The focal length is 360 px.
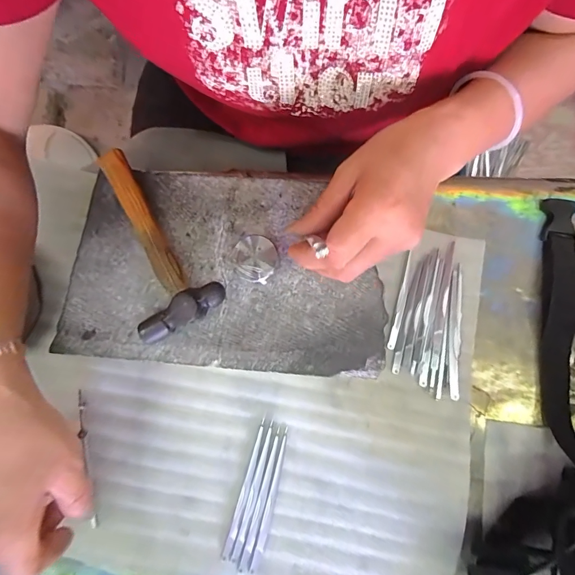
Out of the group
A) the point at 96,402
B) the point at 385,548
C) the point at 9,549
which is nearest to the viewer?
the point at 9,549

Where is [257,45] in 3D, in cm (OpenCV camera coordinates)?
(-1.9, -15.8, 22.0)

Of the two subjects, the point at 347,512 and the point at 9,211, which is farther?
the point at 347,512

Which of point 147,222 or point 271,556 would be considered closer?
point 147,222

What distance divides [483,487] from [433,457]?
0.172 ft

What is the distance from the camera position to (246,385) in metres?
0.32

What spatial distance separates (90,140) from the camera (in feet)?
3.10

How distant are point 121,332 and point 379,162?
0.729 ft

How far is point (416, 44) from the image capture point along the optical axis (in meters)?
0.21

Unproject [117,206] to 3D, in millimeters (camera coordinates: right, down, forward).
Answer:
(-139, -68, 295)

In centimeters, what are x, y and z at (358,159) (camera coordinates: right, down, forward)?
(4.6, -8.5, 22.4)

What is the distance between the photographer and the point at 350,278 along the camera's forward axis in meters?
0.23

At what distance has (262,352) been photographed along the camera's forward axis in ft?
0.88

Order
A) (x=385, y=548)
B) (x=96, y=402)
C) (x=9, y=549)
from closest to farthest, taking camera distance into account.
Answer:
(x=9, y=549)
(x=385, y=548)
(x=96, y=402)

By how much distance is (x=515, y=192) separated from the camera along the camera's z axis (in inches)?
12.72

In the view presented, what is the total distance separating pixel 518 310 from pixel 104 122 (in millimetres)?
1074

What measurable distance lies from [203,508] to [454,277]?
0.951 ft

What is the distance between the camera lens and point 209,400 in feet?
1.07

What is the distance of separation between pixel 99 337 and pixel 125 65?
1.03 m

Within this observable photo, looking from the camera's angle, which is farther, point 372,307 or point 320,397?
point 320,397

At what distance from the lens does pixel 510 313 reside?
0.32 metres

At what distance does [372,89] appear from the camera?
0.24 meters
